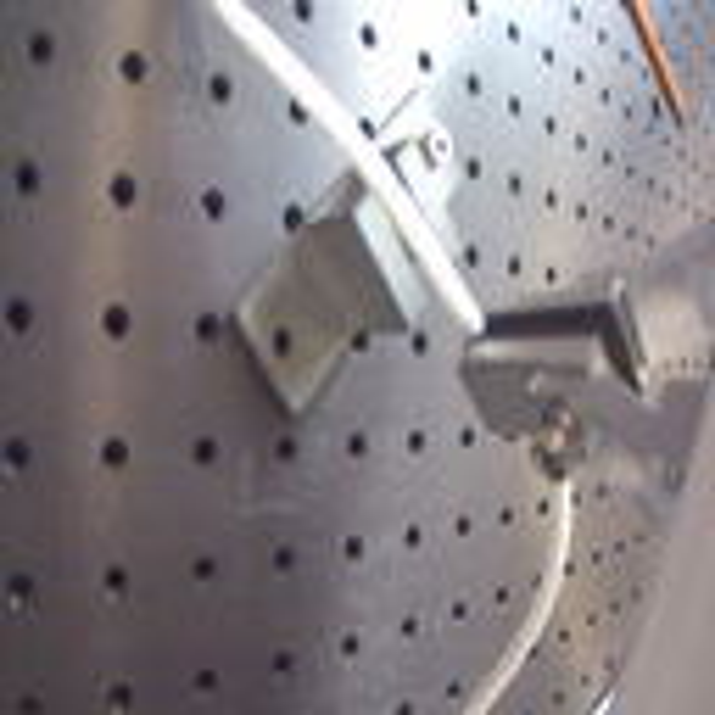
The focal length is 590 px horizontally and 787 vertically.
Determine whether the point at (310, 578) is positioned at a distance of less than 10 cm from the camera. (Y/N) N.
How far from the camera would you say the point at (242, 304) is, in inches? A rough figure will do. About 6 in.
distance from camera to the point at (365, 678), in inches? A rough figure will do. About 7 in.
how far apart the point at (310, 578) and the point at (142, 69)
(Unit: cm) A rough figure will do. About 12 cm.
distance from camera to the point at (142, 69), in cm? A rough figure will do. About 14 cm.
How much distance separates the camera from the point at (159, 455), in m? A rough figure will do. About 0.14 m.
